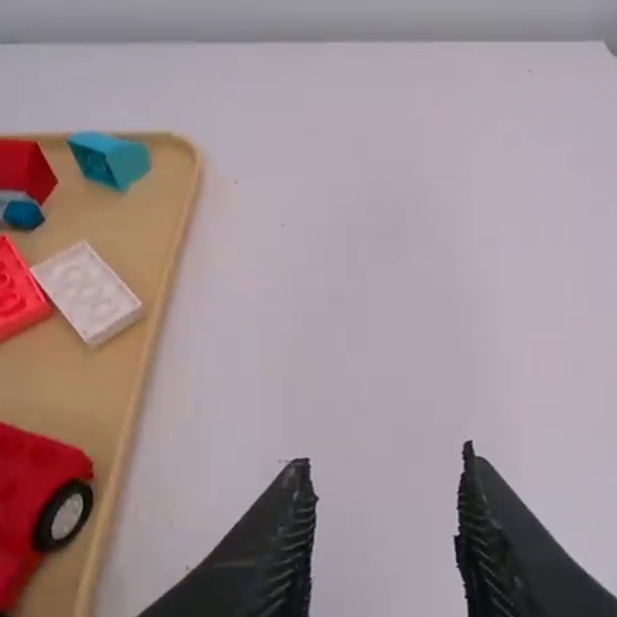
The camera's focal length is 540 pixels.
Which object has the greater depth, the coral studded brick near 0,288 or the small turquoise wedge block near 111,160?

The small turquoise wedge block

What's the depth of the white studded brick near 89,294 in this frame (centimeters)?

About 27.7 cm

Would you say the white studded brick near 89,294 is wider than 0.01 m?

Yes

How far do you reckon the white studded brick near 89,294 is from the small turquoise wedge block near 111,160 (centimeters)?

About 9.9 cm

